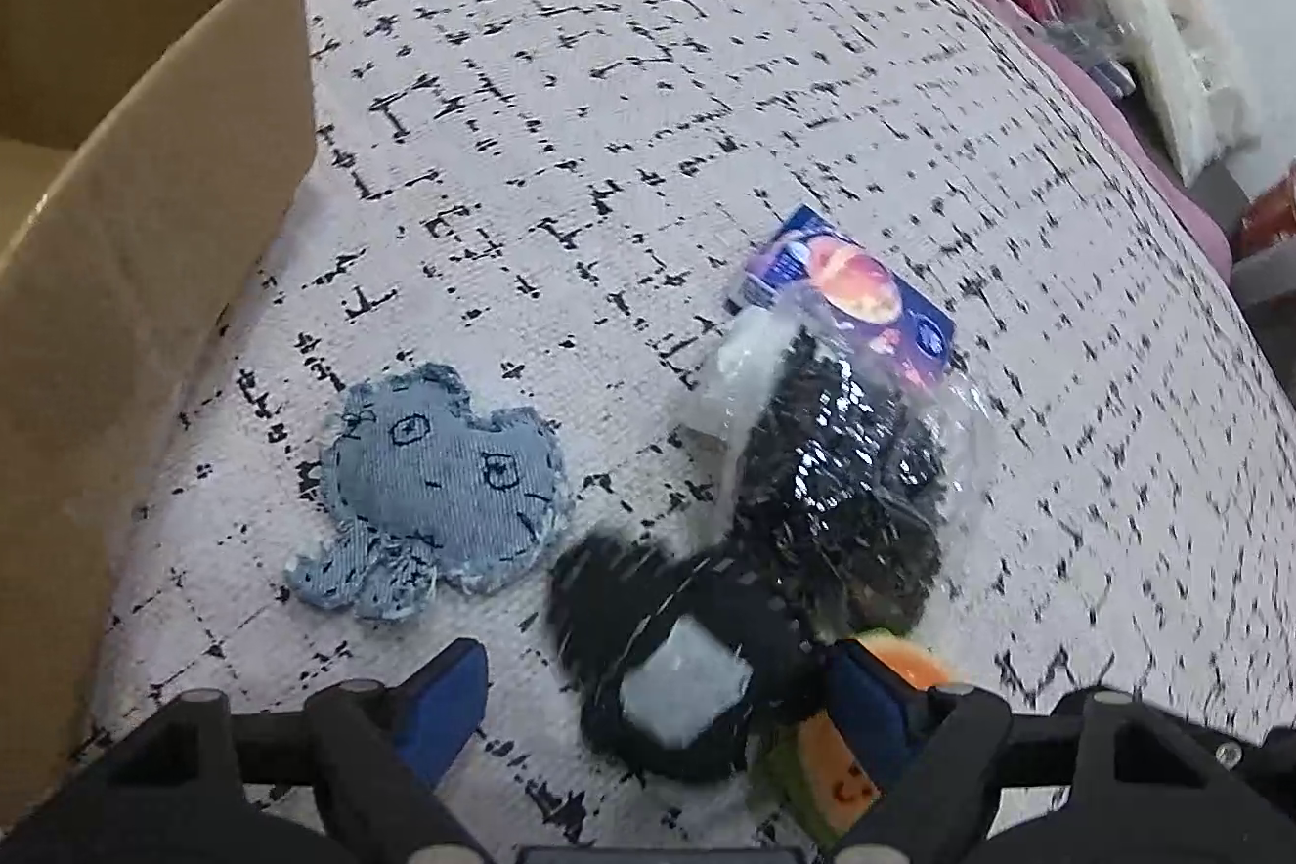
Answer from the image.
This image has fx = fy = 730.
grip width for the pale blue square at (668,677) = 2.4 cm
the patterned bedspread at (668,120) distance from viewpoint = 25.5 cm
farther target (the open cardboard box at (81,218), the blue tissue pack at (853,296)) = the blue tissue pack
